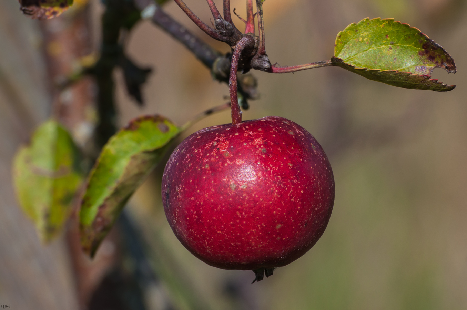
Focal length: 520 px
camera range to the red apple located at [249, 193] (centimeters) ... 16.6
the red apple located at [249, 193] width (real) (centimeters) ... 5.6
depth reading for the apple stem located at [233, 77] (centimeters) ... 16.6
